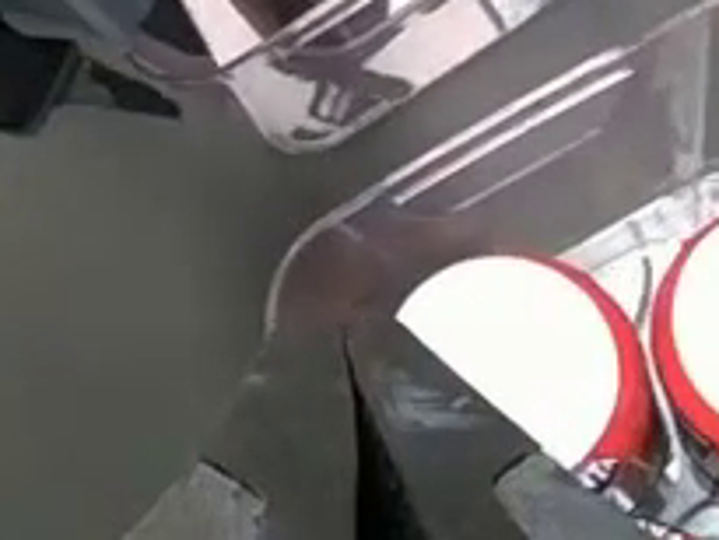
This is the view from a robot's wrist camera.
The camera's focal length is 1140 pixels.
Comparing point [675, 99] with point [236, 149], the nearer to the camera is point [675, 99].
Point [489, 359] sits 11 inches from the camera.
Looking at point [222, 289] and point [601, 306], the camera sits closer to point [601, 306].
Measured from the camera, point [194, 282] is 18 inches away.
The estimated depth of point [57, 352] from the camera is 18 inches.
